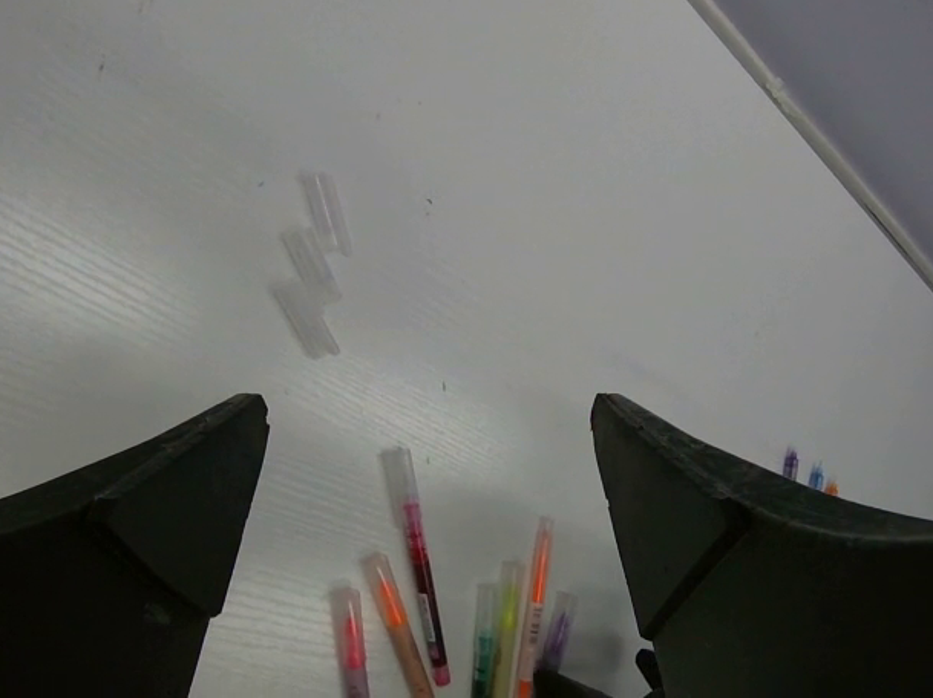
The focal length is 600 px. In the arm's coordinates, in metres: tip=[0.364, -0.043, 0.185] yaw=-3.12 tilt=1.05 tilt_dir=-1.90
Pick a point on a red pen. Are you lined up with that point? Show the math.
Red pen: at (397, 461)
Where the gripper would land if it went straight down: (264, 390)
Error right in the picture ≈ 0.073 m
Error up in the picture ≈ -0.041 m
Picture right, in the arm's axes = (cos(yaw), sin(yaw)) = (cos(-3.12), sin(-3.12)) = (-1.000, -0.022)
Picture up, in the arm's axes = (-sin(yaw), cos(yaw)) = (0.022, -1.000)
Move = error right · picture right + error up · picture up = 0.073 · (-1.000, -0.022) + (-0.041) · (0.022, -1.000) = (-0.074, 0.039) m
Target = tip + move = (0.364, -0.043) + (-0.074, 0.039) = (0.290, -0.004) m
Length of the move = √((-0.074)² + 0.039²) = 0.084 m
Lined up (within 0.02 m)? 0.084 ≥ 0.02, so no
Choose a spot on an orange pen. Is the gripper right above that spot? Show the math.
Orange pen: at (544, 536)
Where the gripper would land if it went straight down: (264, 390)
Error right in the picture ≈ 0.179 m
Error up in the picture ≈ -0.097 m
Picture right, in the arm's axes = (cos(yaw), sin(yaw)) = (cos(-3.12), sin(-3.12)) = (-1.000, -0.022)
Picture up, in the arm's axes = (-sin(yaw), cos(yaw)) = (0.022, -1.000)
Move = error right · picture right + error up · picture up = 0.179 · (-1.000, -0.022) + (-0.097) · (0.022, -1.000) = (-0.181, 0.093) m
Target = tip + move = (0.364, -0.043) + (-0.181, 0.093) = (0.183, 0.050) m
Length of the move = √((-0.181)² + 0.093²) = 0.203 m
Lined up (within 0.02 m)? 0.203 ≥ 0.02, so no
